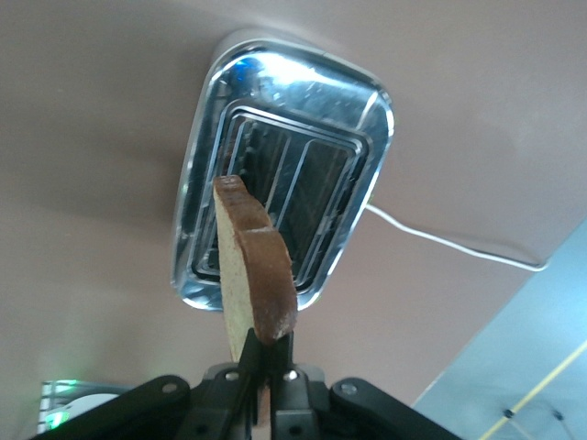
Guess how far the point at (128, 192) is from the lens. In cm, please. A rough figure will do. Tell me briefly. Depth: 46cm.
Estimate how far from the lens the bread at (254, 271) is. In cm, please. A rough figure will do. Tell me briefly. Its depth is about 15cm.
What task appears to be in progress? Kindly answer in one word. Toasting
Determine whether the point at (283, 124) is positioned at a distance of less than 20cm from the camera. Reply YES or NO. NO
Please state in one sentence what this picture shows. A black robotic gripper holds a slice of bread above a shiny metallic toaster that rests on a plain, light brownish surface.
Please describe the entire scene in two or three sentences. A black gripper at the bottom of the view grasps a slice of bread with a brown crust, in front of a shiny silver toaster with two slots. The toaster stands on a plain brownish surface, and a white cord extends from it toward the right. A device with a glowing green light is partly visible at the lower left, and a pale blue area with a yellow line appears at the lower right.
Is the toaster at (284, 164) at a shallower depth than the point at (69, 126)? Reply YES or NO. YES
